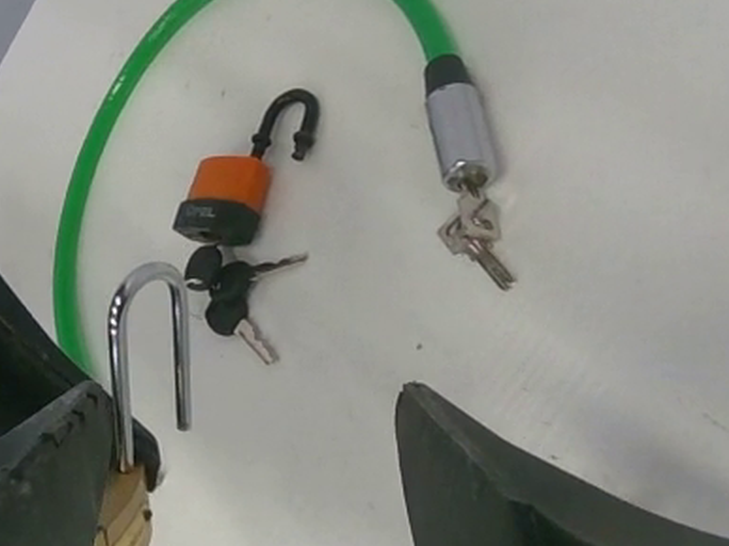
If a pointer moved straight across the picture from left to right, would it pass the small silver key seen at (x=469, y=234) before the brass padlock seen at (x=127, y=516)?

no

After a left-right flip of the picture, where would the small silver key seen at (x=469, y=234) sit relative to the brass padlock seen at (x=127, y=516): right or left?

left

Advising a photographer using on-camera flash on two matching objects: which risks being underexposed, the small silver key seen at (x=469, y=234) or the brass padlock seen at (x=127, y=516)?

the small silver key

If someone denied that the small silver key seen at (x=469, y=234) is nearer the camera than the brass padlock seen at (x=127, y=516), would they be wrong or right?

right

